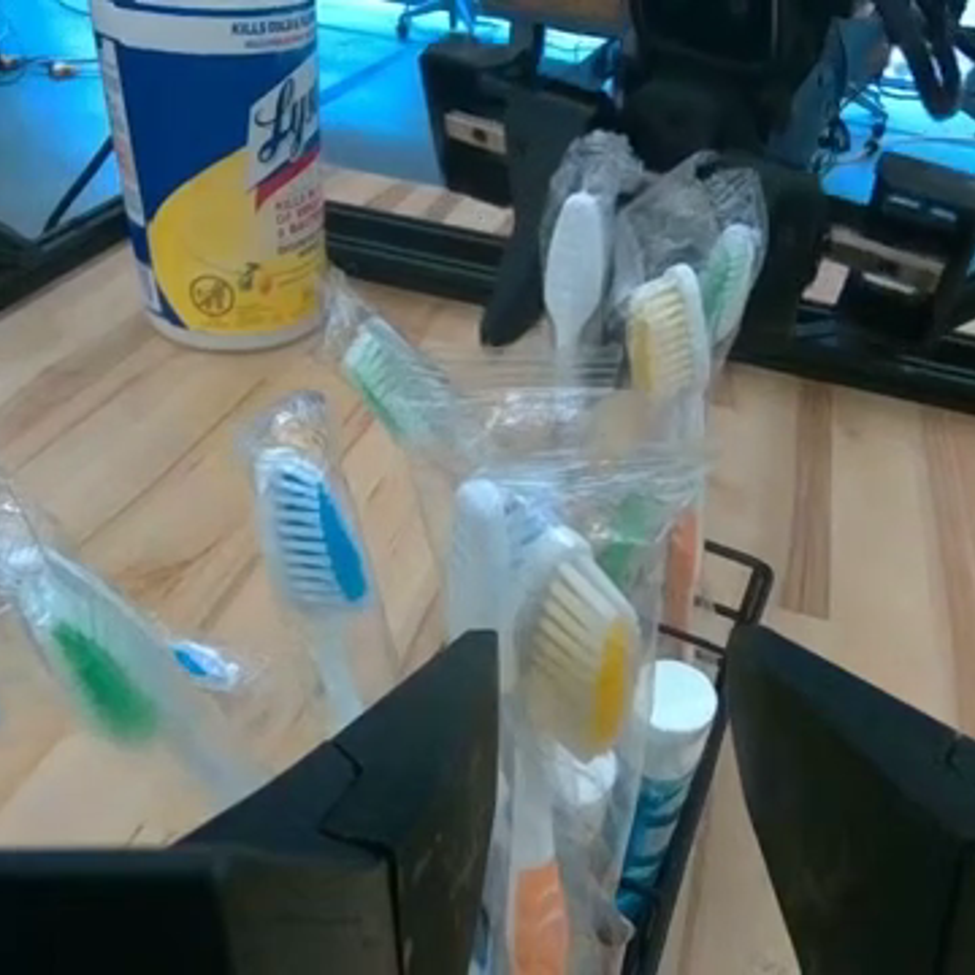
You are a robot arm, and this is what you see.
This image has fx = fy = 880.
Question: Figure out the distance from the fingertips to the wrapped yellow-bristled toothbrush located at (x=586, y=651). Measure in centimeters. Number only.
Answer: 0.5

